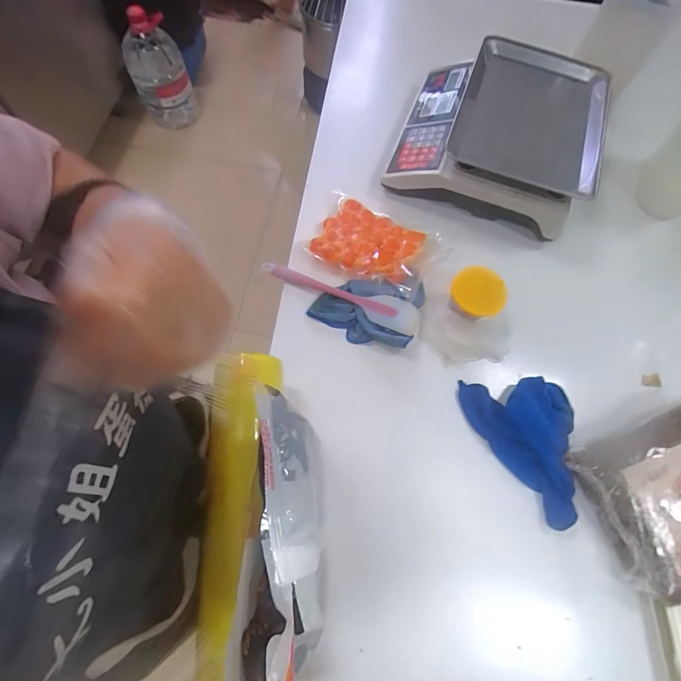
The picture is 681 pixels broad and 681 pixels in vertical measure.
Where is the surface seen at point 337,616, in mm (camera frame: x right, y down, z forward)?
(-4, 342, 473)

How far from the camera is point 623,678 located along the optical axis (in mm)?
460

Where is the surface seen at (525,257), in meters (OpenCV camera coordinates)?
(0.322, -0.144, 0.665)

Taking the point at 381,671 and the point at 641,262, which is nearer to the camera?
the point at 381,671

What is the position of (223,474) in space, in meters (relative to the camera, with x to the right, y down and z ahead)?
(-0.128, 0.146, 0.418)

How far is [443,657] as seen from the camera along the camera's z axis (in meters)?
0.45

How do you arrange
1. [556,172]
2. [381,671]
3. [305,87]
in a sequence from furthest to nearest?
[305,87] > [556,172] > [381,671]

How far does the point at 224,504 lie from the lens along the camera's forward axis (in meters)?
0.41

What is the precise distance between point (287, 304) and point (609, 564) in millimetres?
570

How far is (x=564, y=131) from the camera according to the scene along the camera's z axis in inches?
31.98

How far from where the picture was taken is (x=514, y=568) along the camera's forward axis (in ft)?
1.61

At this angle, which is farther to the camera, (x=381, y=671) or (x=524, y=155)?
(x=524, y=155)

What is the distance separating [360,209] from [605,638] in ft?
2.26

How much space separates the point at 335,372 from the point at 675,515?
0.47 metres

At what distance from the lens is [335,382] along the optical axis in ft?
1.99

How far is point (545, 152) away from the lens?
0.88m

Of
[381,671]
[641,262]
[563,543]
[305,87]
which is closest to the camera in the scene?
[381,671]

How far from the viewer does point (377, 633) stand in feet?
1.52

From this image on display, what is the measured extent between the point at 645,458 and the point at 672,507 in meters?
0.06

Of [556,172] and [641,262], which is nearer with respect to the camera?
[641,262]

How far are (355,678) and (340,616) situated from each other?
0.204ft

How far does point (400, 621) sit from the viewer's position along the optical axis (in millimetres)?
468

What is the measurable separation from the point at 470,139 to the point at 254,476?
0.91 metres
